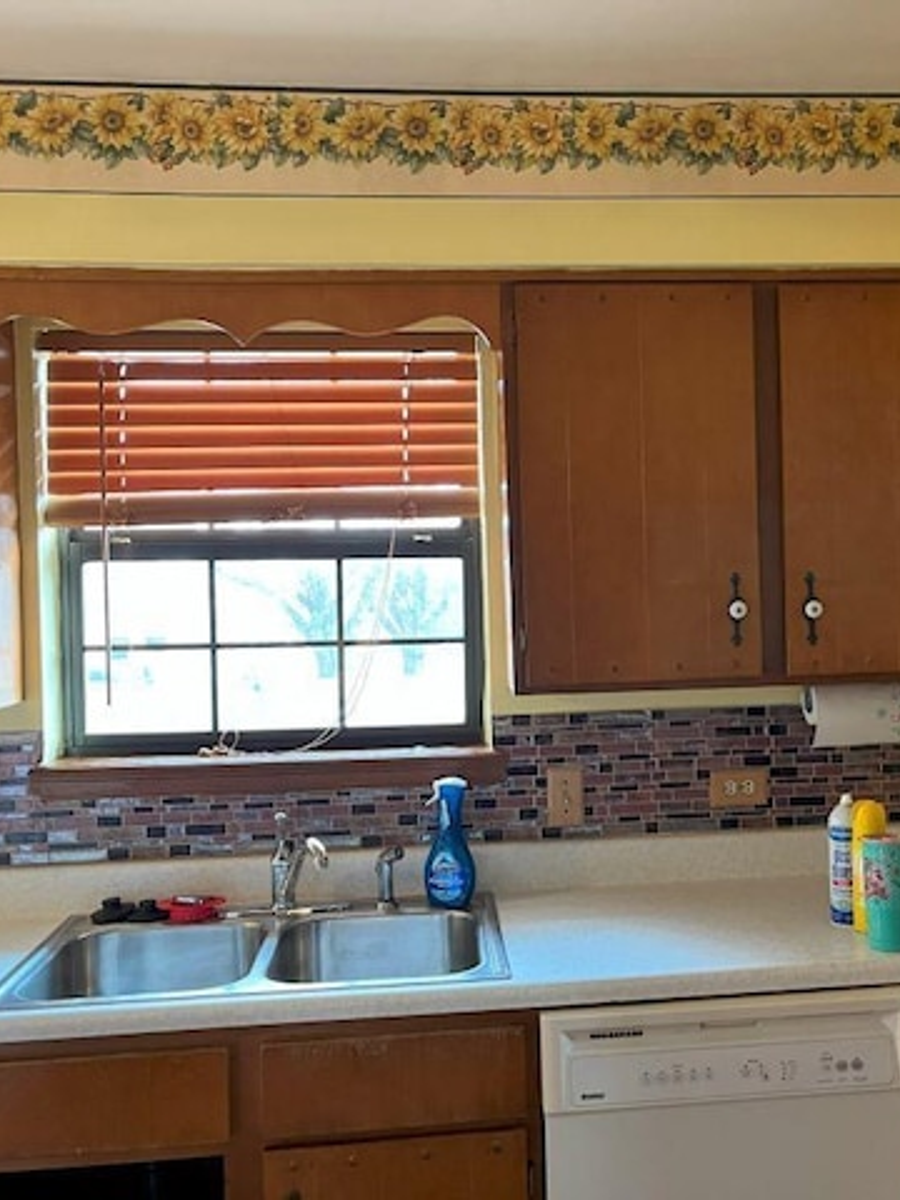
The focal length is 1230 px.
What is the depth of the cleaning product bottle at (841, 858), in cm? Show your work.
Endpoints: (840, 795), (839, 925)
True size ~ 22.9 cm
Size in the image = sqrt((840 - 839)**2 + (925 - 795)**2) = 130 px
Depth = focal length * true size / size in the image = 1230 * 22.9 / 130 = 216.7 cm
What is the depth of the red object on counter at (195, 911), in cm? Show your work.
Endpoints: (157, 907), (225, 906)
True size ~ 12.7 cm
Size in the image = sqrt((225 - 157)**2 + (907 - 906)**2) = 68 px
Depth = focal length * true size / size in the image = 1230 * 12.7 / 68 = 229.7 cm
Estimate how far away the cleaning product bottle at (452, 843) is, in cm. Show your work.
Endpoints: (450, 776), (450, 909)
True size ~ 25.4 cm
Size in the image = 909 - 776 = 133 px
Depth = focal length * true size / size in the image = 1230 * 25.4 / 133 = 234.9 cm
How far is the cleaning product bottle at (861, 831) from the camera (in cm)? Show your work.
Endpoints: (865, 798), (865, 930)
True size ~ 22.9 cm
Size in the image = 930 - 798 = 132 px
Depth = focal length * true size / size in the image = 1230 * 22.9 / 132 = 213.4 cm
